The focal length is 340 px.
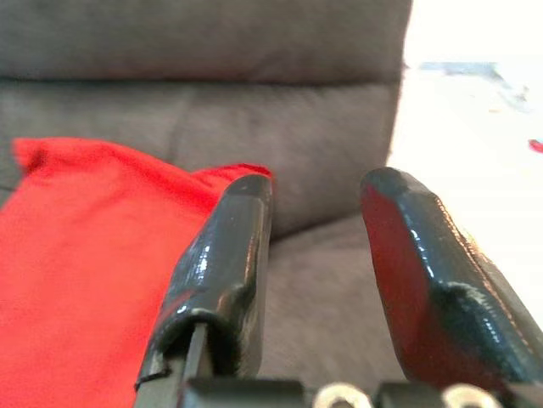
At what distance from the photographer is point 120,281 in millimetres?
374

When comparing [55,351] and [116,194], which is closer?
[55,351]

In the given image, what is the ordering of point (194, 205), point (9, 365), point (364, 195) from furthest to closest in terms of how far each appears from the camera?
1. point (194, 205)
2. point (9, 365)
3. point (364, 195)

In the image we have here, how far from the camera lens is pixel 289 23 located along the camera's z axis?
393 millimetres

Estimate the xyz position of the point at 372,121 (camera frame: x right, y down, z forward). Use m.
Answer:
(0.130, -0.099, 0.447)

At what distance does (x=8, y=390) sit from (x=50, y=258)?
0.137 metres

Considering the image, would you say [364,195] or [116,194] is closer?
[364,195]

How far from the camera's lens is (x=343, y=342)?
0.343m

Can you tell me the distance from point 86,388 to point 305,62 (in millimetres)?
408

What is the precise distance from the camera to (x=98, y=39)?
0.437 metres

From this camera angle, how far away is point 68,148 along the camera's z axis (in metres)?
0.481

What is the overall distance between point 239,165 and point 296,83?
0.127 metres

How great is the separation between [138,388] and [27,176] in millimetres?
549

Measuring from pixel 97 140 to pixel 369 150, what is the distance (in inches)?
14.93

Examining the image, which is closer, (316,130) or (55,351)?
(55,351)

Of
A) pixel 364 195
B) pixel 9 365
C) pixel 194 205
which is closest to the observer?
pixel 364 195

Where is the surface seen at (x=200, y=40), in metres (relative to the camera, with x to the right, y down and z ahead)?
(-0.087, -0.192, 0.417)

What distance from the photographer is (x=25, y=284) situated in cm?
36.7

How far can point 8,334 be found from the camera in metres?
0.328

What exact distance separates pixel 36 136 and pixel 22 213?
14.6 cm

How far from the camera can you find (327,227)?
485mm

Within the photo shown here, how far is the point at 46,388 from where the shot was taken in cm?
29.7

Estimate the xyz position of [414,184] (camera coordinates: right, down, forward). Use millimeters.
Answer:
(32, -3, 77)
